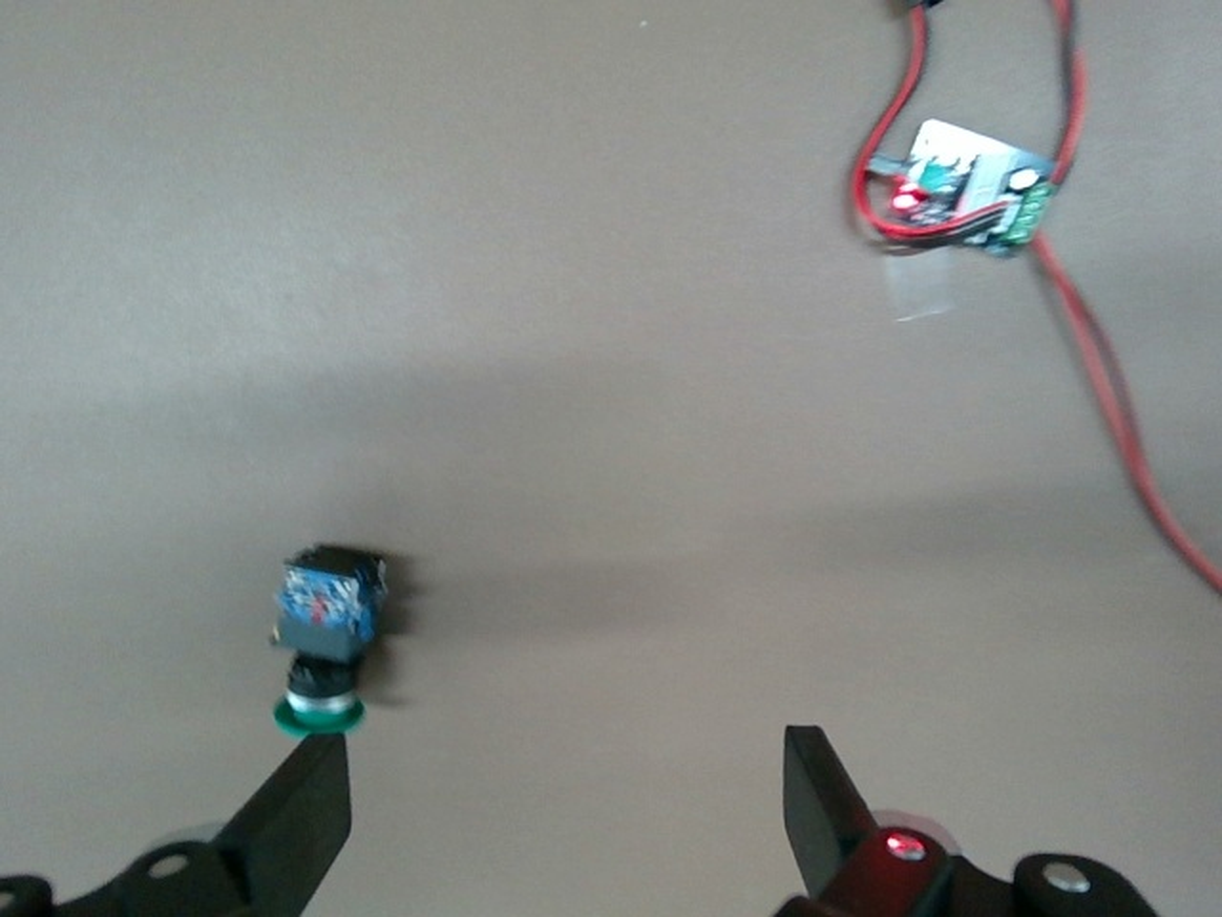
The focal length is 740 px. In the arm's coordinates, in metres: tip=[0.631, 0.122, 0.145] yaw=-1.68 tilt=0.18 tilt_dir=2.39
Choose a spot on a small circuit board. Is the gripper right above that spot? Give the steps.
Small circuit board: at (955, 186)
Where the gripper would land: (633, 527)
Error right in the image: about 0.118 m
Error up in the image: about 0.133 m
Image right, in the arm's axes = (cos(yaw), sin(yaw)) = (cos(-1.68), sin(-1.68)) = (-0.109, -0.994)
Image up, in the arm's axes = (-sin(yaw), cos(yaw)) = (0.994, -0.109)
Move = error right * image right + error up * image up = 0.118 * (-0.109, -0.994) + 0.133 * (0.994, -0.109) = (0.119, -0.132) m
Target = tip + move = (0.631, 0.122) + (0.119, -0.132) = (0.750, -0.010) m
Distance to move = sqrt(0.119^2 + (-0.132)^2) = 0.178 m
Lined up (within 0.02 m)? 0.178 >= 0.02, so no
